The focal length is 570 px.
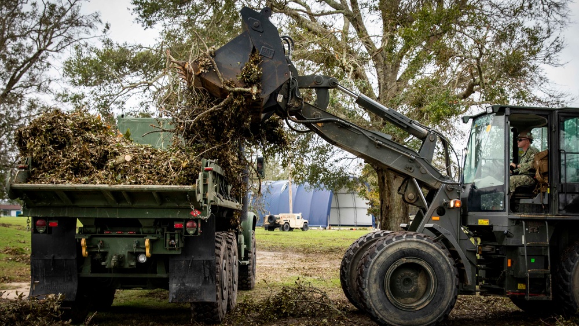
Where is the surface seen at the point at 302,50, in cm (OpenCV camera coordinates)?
(37, -319, 1622)

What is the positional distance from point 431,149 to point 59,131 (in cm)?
515

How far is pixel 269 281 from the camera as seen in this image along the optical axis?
508 inches

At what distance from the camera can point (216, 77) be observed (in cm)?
749

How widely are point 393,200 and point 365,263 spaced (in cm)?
1122

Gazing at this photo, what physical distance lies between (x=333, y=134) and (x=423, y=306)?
2.65 m

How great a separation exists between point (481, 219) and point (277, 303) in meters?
3.19

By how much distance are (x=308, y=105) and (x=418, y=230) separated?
232 centimetres

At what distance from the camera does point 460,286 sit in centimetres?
765

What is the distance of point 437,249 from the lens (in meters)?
7.46

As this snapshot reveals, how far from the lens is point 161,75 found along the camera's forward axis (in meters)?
13.6

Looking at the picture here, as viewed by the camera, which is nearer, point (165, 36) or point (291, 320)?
point (291, 320)

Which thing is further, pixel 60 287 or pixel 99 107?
pixel 99 107

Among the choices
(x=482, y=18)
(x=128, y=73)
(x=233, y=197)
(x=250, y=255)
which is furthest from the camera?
(x=128, y=73)

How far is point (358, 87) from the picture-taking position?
52.5ft

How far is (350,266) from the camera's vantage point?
8117 mm

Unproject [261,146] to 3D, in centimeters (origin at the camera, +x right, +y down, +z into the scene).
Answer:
(-46, -27, 949)

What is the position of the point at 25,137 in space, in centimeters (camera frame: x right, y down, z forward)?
(-337, -32, 729)

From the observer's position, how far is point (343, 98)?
624 inches

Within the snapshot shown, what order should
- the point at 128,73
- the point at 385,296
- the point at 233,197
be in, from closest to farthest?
1. the point at 385,296
2. the point at 233,197
3. the point at 128,73

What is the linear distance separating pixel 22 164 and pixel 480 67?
13049 mm

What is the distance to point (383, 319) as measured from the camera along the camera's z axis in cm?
726

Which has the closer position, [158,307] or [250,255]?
[158,307]
